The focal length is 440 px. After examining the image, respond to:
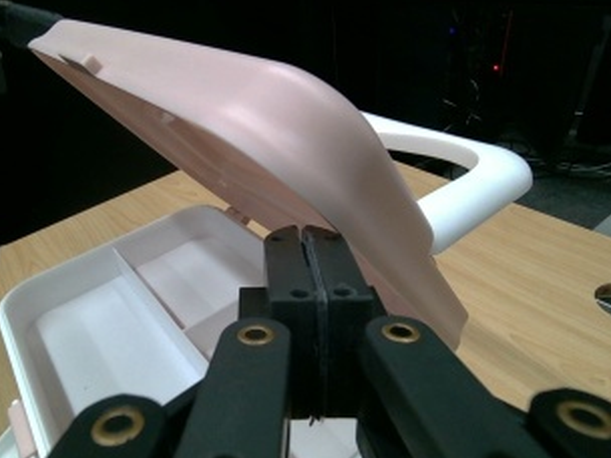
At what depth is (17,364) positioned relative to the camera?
0.207m

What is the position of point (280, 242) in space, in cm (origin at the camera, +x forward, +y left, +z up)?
(10.3, 0.6, -0.3)

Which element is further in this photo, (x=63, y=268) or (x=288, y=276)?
(x=63, y=268)

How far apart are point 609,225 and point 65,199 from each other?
165.8 cm

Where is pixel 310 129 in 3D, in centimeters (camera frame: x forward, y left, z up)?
(9.4, -0.1, 2.1)

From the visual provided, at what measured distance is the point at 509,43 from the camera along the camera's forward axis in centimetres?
197.7

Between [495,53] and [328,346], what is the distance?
7.175 feet

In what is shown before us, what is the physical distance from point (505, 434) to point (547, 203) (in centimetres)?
184.5

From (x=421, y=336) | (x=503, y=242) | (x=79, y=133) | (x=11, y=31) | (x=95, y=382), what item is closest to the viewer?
(x=421, y=336)

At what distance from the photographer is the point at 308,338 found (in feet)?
0.256

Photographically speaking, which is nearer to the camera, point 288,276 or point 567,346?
point 288,276

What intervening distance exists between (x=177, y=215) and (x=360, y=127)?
24.2 cm

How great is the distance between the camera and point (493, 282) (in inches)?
16.73

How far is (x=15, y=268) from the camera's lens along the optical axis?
49.4cm

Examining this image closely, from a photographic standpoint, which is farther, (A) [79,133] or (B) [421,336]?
(A) [79,133]

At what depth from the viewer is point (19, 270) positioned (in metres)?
0.489

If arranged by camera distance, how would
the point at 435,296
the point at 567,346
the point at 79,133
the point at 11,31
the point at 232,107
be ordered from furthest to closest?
the point at 79,133 → the point at 567,346 → the point at 11,31 → the point at 435,296 → the point at 232,107

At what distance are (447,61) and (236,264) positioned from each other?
1518mm

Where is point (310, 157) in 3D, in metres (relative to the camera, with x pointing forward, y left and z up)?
(0.094, -0.001, 0.015)

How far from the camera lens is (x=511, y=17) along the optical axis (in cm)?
193.8

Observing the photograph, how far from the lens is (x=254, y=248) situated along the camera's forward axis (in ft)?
0.961

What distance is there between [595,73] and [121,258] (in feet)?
7.011

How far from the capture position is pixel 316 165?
0.310 feet
